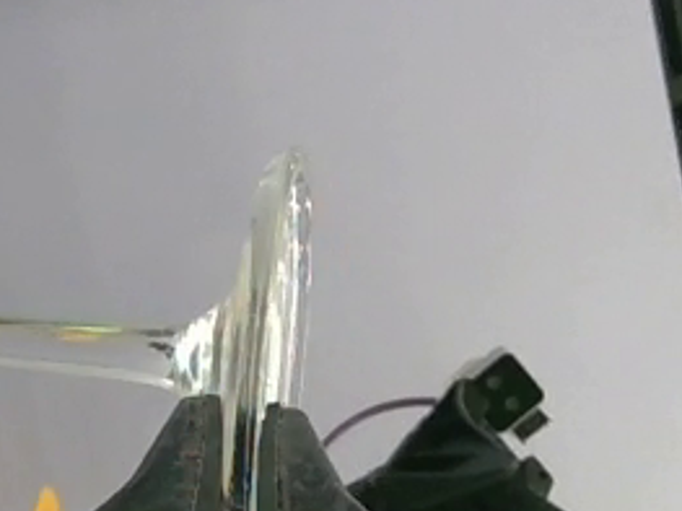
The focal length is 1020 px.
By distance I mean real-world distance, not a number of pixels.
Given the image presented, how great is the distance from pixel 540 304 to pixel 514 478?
0.48m

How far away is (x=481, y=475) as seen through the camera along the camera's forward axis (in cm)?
53.5

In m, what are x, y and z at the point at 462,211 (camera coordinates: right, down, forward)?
(0.116, -0.042, 1.008)

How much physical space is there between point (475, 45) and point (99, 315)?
17.80 inches

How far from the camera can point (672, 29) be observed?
303.5 centimetres

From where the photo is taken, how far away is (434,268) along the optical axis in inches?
39.30

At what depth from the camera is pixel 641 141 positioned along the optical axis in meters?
1.04

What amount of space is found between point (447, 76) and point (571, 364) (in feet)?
1.00

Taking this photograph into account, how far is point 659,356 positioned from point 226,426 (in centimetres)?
94.9

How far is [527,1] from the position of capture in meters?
1.04

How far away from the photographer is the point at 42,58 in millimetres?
967

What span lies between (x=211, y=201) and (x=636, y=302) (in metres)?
0.43

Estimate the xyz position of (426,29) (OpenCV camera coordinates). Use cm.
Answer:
(8.2, -22.1, 102.1)

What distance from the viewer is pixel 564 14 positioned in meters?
1.04

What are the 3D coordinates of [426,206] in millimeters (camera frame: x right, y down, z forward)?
(81, -47, 1004)

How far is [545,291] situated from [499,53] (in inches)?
9.42

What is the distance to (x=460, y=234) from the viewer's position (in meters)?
1.00

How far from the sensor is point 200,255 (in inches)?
38.18
